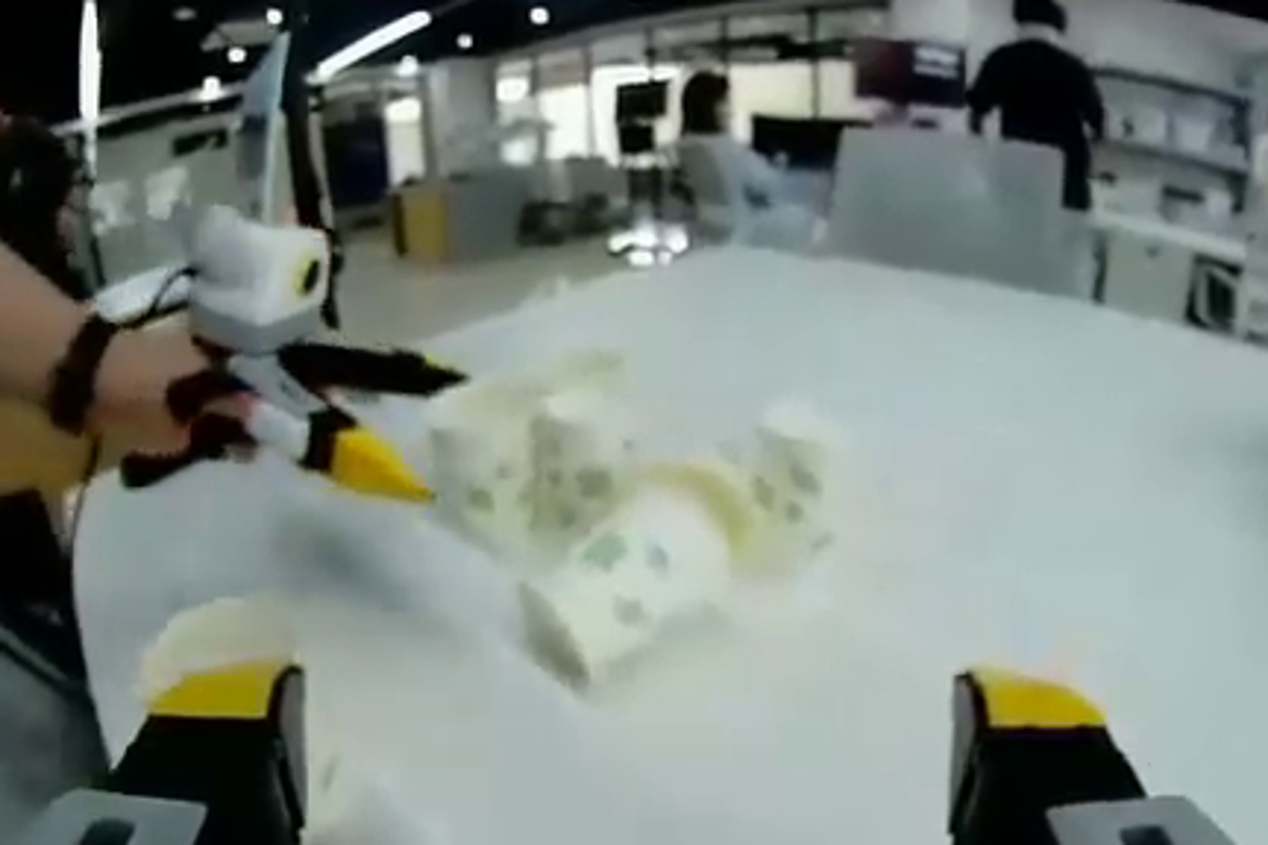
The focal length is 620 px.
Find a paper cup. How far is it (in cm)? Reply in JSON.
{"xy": [658, 561], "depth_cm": 26.3}
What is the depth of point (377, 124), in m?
5.10
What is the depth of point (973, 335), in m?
0.68
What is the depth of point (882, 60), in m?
2.44
